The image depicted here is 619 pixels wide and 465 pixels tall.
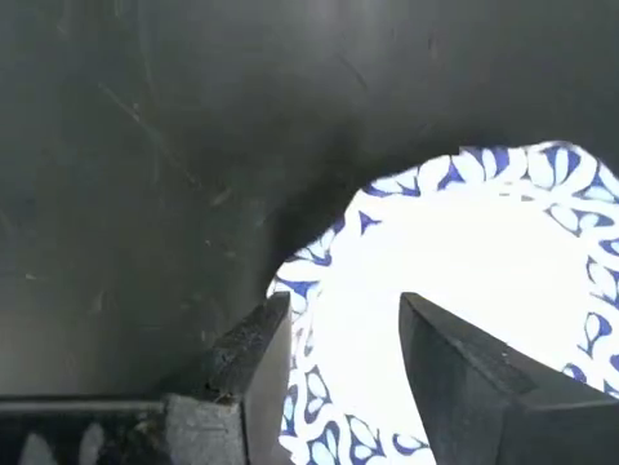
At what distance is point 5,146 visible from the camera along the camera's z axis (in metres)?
0.174

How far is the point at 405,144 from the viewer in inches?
7.37

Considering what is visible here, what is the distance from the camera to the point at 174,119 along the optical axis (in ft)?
0.577

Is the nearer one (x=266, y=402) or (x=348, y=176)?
(x=266, y=402)

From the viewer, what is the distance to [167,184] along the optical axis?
0.603 ft

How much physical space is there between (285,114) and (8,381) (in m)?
0.193

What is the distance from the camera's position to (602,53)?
0.597ft

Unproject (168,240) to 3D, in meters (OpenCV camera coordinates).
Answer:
(-0.065, 0.004, 0.192)

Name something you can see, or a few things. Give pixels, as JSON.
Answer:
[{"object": "patterned bowl", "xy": [498, 297]}]

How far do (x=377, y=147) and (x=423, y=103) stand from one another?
1.07 inches

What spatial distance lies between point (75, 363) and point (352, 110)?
18.3cm

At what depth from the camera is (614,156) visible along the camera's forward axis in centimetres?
19.7

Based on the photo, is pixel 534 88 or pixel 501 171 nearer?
pixel 501 171

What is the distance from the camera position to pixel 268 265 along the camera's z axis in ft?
0.657

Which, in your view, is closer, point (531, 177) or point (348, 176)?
point (531, 177)

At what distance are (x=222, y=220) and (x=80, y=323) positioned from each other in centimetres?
8.8

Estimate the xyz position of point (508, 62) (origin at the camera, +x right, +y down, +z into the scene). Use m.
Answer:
(0.086, -0.073, 0.180)

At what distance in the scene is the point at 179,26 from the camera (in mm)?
165
